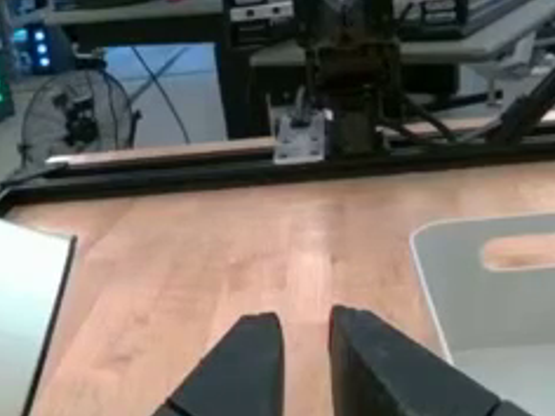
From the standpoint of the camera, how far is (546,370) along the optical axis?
1.372 feet

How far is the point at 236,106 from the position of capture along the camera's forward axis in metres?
1.177

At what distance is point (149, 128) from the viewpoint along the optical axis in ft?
11.054

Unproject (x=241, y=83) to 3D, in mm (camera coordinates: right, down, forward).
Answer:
(-57, -190, 1155)

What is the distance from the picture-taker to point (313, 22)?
1.825 feet

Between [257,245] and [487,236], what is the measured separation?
24.9 cm

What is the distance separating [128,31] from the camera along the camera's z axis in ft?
4.001

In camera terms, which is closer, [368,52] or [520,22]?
[368,52]

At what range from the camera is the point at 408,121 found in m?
0.810

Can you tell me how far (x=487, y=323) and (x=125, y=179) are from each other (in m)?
0.462

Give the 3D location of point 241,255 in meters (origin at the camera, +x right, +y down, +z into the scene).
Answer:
(-0.031, 0.038, 0.618)

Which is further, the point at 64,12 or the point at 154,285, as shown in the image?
the point at 64,12

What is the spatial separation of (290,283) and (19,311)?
28.5 centimetres

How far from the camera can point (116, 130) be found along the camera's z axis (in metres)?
3.343

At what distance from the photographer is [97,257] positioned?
64.4cm

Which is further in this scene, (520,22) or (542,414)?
(520,22)

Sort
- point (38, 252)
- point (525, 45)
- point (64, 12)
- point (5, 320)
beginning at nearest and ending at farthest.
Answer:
point (5, 320), point (38, 252), point (525, 45), point (64, 12)

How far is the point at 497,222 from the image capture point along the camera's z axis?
1.367ft

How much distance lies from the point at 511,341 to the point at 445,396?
383 mm

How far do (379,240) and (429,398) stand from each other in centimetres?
54.3

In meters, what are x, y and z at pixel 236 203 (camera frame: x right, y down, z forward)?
(-0.041, -0.005, 0.732)

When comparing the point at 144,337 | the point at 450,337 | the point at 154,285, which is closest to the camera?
the point at 450,337

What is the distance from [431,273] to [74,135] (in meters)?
3.095
